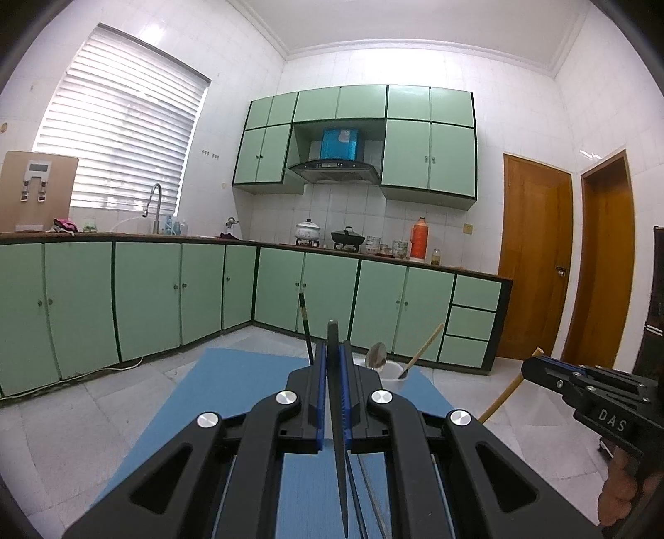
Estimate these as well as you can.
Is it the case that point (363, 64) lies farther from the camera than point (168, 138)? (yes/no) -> yes
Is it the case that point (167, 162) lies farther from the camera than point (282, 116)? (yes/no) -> no
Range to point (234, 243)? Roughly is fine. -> 191 cm
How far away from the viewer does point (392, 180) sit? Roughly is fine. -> 187 cm
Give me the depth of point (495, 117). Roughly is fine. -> 184 cm
